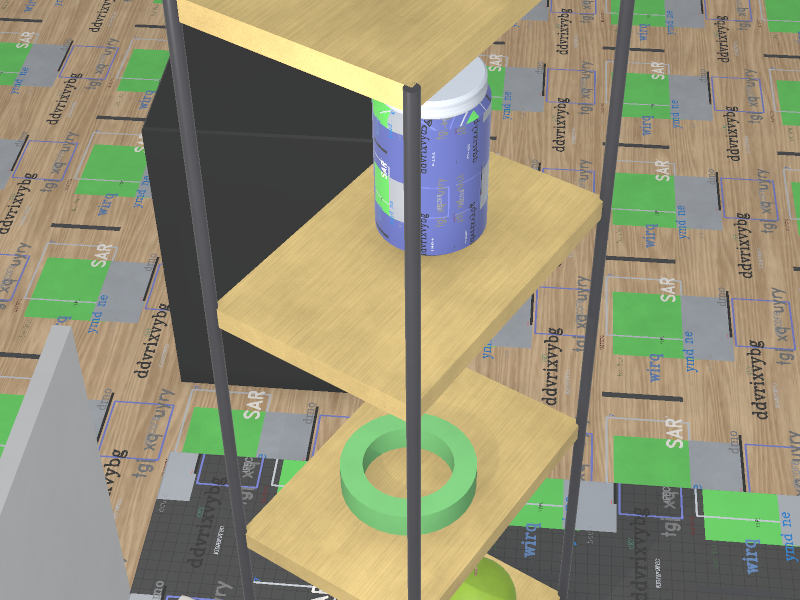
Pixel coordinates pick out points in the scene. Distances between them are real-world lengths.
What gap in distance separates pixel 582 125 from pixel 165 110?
4.220 feet

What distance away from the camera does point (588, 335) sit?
3.985 feet

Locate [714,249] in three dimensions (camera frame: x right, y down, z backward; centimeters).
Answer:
(67.0, -10.8, -316.4)

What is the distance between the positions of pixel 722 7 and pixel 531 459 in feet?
9.33

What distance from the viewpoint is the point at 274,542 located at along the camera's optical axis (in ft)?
3.94

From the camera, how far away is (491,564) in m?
1.41

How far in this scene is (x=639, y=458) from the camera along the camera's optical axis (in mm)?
2739

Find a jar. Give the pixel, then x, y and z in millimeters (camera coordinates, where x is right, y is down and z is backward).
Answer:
[442, 164], at (29, -92, -1010)

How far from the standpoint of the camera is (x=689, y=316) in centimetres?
301.4

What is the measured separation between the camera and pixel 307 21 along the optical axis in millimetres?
843

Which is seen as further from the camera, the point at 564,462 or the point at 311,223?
the point at 564,462

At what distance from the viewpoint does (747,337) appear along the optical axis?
2.97 meters

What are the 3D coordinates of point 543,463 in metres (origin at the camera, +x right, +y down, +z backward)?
(0.122, 0.138, -1.258)

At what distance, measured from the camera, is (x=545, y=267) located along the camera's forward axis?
1070 millimetres

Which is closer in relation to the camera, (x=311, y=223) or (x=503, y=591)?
(x=311, y=223)

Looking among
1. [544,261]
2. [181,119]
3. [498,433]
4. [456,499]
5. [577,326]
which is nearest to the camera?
[181,119]

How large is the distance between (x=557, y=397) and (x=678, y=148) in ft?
2.80

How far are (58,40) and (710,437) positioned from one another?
1.99 m
